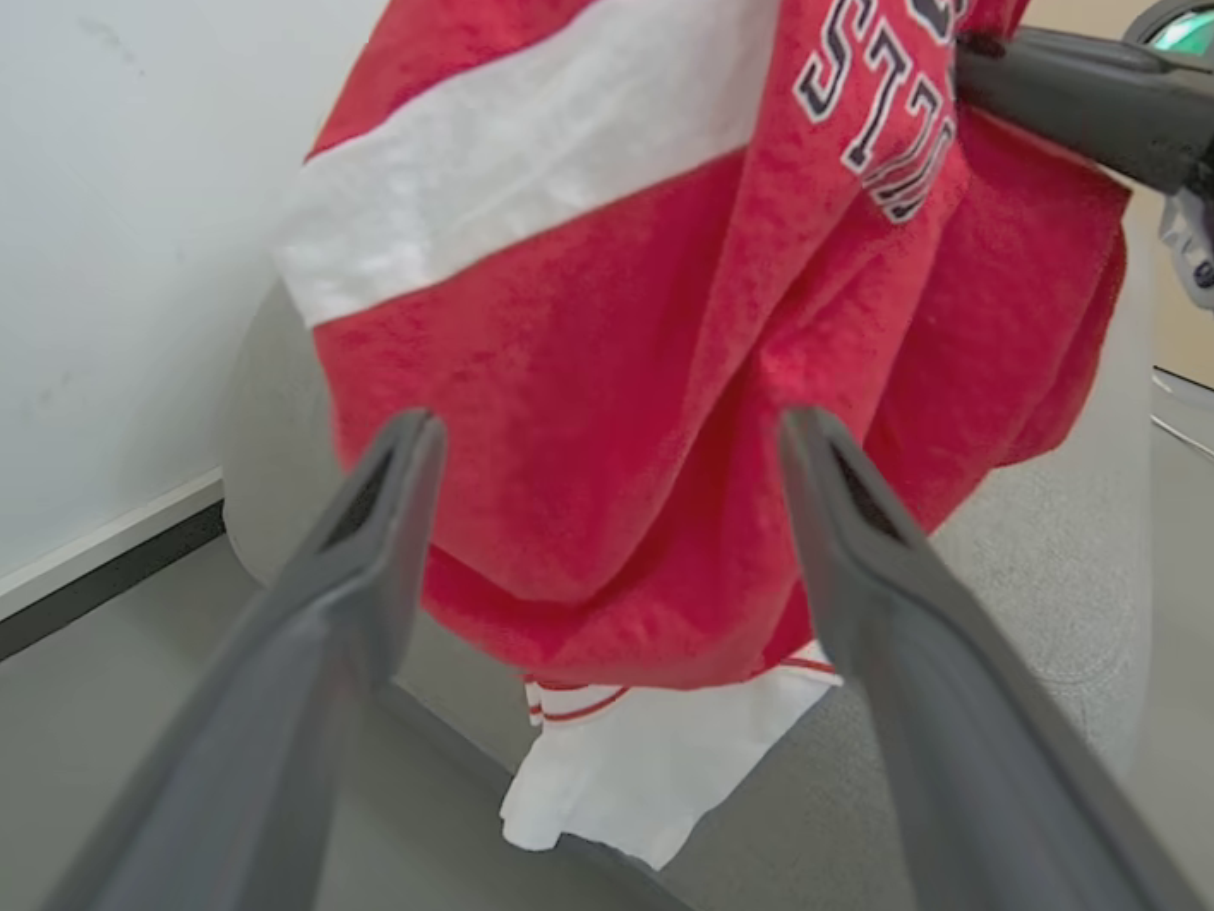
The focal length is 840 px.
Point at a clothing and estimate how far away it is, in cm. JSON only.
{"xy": [661, 222], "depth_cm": 17.2}
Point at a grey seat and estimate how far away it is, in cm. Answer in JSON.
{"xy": [789, 874], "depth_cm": 41.3}
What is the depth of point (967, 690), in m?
0.068
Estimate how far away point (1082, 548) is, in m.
0.432
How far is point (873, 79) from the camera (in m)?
0.157
